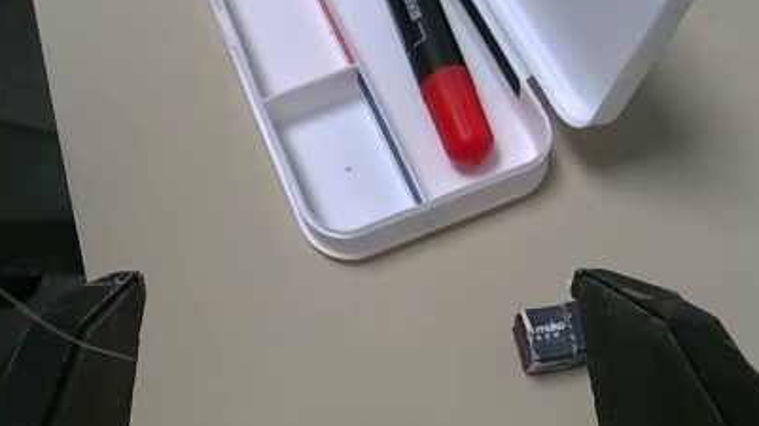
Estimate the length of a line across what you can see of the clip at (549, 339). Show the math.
Physical size ≈ 1.9 cm
Opposite edges: (543, 307), (556, 370)
Apparent size = √((556 - 543)² + (370 - 307)²) = 64 px
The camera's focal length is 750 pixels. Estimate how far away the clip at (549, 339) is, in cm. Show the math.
Distance = focal length × physical size / apparent size = 750 × 1.9 / 64 = 22.3 cm
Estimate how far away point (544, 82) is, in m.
0.241
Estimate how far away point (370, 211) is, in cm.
24.7
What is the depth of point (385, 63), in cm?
26.9
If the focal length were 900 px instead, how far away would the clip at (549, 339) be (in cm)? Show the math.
Distance = focal length × physical size / apparent size = 900 × 1.9 / 64 = 26.7 cm
